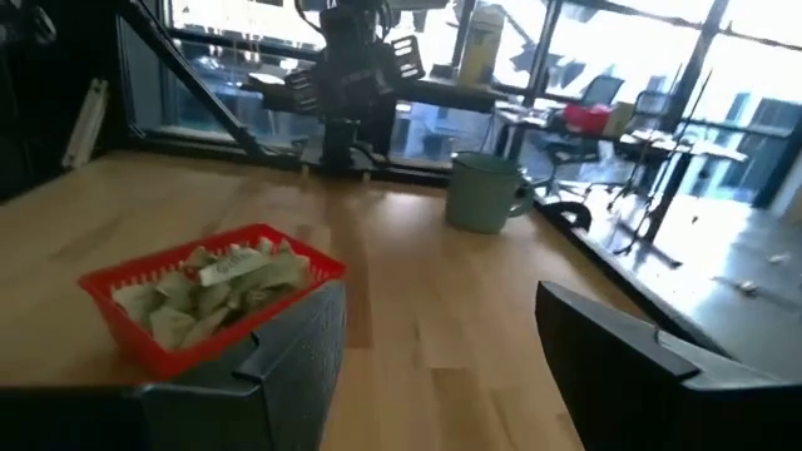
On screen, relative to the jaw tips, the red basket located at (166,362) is lower.
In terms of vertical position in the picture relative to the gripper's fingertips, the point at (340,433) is further down.
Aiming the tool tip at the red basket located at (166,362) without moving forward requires 6 in to the left and 4 in down.
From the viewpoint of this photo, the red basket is 9 in away.
